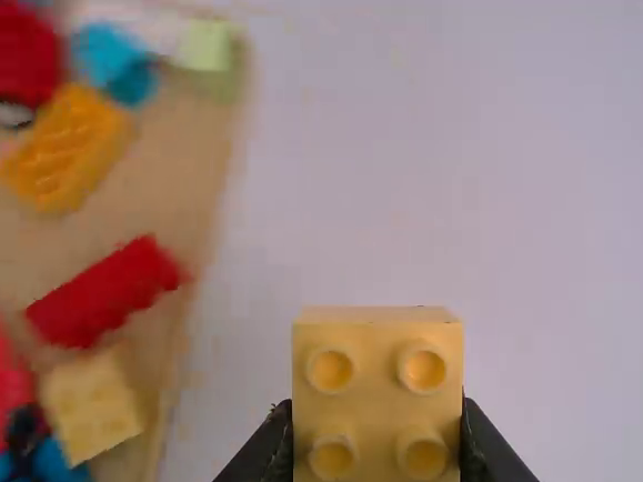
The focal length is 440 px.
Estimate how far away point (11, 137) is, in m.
0.239
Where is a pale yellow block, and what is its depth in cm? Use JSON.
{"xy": [378, 414], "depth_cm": 8.0}
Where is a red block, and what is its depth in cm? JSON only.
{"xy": [106, 291], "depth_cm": 20.9}
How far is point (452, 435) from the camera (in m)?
0.081
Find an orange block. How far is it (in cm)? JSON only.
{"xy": [67, 148], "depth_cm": 22.5}
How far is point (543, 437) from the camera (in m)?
0.253
